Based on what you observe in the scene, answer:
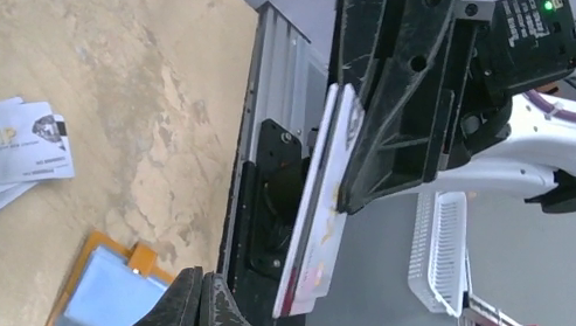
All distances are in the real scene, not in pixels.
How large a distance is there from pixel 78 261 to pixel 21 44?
19.2 cm

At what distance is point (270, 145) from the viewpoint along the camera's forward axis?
24.47 inches

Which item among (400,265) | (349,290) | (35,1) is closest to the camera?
(35,1)

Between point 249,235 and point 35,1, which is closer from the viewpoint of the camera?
point 35,1

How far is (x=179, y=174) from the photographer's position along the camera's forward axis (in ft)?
1.659

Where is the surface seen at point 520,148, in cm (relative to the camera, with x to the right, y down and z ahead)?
(19.8, -1.1, 45.9)

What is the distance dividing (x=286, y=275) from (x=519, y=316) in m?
2.613

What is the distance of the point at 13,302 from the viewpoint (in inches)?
13.27

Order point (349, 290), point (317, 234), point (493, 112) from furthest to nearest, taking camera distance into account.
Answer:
point (349, 290), point (493, 112), point (317, 234)

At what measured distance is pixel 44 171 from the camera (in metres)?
0.366

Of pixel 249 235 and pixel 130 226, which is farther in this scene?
pixel 249 235

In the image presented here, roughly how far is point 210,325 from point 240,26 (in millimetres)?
624

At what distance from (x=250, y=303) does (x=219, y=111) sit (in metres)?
0.222

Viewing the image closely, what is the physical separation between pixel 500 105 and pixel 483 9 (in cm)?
12.1

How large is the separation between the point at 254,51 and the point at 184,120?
20.6 cm

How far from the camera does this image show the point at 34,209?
0.373 m

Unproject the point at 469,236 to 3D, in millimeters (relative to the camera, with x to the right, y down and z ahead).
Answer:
(964, 401, 2809)

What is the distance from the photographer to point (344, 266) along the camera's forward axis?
0.669 metres

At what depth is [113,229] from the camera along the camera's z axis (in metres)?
0.424

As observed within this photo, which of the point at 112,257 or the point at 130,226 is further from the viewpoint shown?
the point at 130,226

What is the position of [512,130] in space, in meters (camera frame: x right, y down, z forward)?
(0.180, -0.026, 0.432)

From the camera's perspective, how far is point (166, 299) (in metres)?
0.110

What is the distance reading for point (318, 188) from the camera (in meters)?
0.200
